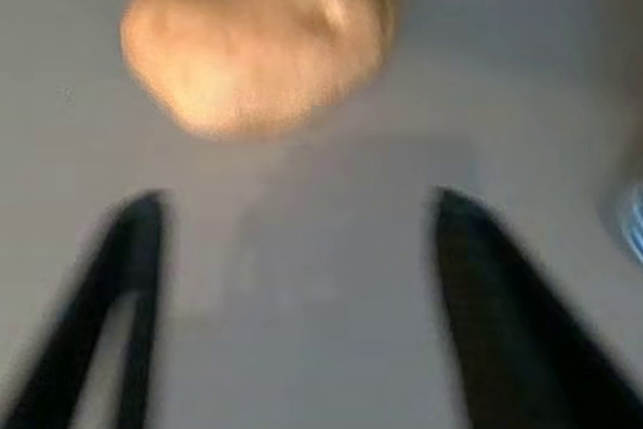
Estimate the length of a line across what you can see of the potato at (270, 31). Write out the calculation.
Physical span: about 8.9 cm
Edge pixels: (124, 56), (397, 10)
Span in pixels = sqrt((397 - 124)^2 + (56 - 10)^2) = 277 px
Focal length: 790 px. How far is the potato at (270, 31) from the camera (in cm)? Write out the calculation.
Distance = focal length * physical span / span in pixels = 790 * 8.9 / 277 = 25.4 cm
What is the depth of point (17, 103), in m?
0.27
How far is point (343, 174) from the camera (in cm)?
25.5
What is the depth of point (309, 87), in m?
0.25
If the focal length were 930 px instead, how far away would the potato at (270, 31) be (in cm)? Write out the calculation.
Distance = focal length * physical span / span in pixels = 930 * 8.9 / 277 = 29.9 cm
